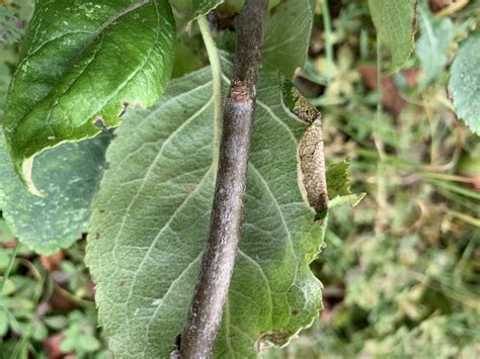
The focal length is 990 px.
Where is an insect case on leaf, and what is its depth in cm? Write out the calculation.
Location: (310, 150)
Edge pixels: (290, 82), (322, 217)
Span in the image = √((322 - 290)² + (217 - 82)²) = 139 px
Actual span ≈ 3.0 cm
Distance from the camera = focal length · actual span / span in the image = 990 · 3.0 / 139 = 21.4 cm
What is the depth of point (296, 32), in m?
0.235
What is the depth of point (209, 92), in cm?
23.1
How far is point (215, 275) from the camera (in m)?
0.200
